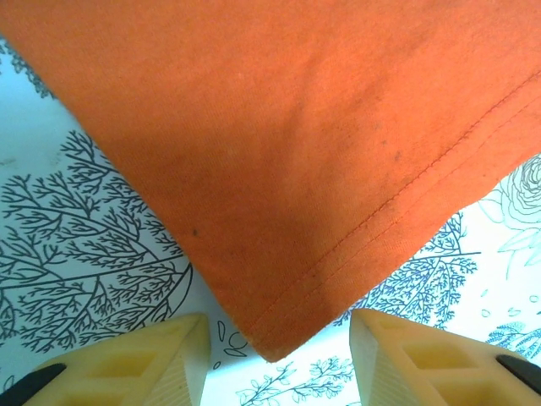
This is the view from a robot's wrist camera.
To reach the orange cloth located at (x=303, y=139), the floral table cover located at (x=93, y=268) would have to move horizontally in the image, toward the right.
Considering only the image's vertical axis, the way the orange cloth located at (x=303, y=139) lies from the floral table cover located at (x=93, y=268) is up.
